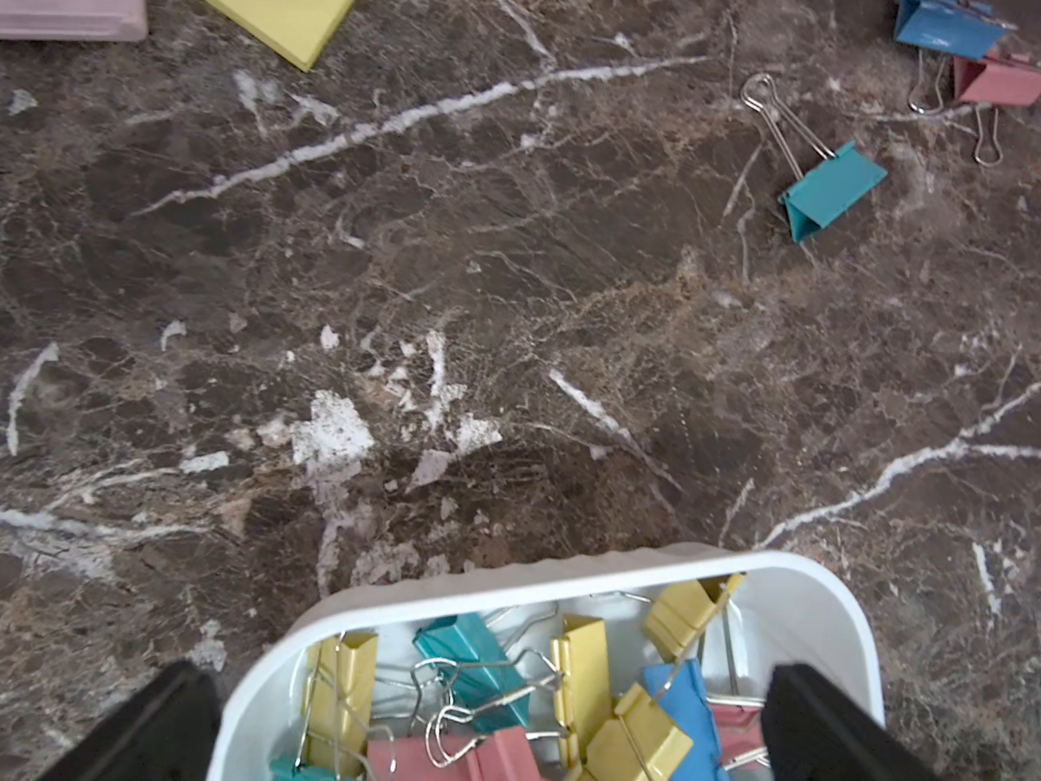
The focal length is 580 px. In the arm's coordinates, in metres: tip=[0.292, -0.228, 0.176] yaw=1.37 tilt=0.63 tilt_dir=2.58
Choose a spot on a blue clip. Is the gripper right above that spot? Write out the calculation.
Blue clip: pixel (938, 23)
Going straight down, the gripper lands at: (396, 531)
Error right in the image ≈ 0.282 m
Error up in the image ≈ 0.244 m
Image right, in the arm's axes = (cos(yaw), sin(yaw)) = (cos(1.37), sin(1.37)) = (0.199, 0.980)
Image up, in the arm's axes = (-sin(yaw), cos(yaw)) = (-0.980, 0.199)
Move = error right * image right + error up * image up = 0.282 * (0.199, 0.980) + 0.244 * (-0.980, 0.199) = (-0.183, 0.325) m
Goal = tip + move = (0.292, -0.228) + (-0.183, 0.325) = (0.109, 0.097) m
Distance to move = sqrt((-0.183)^2 + 0.325^2) = 0.373 m
Lined up (within 0.02 m)? 0.373 >= 0.02, so no
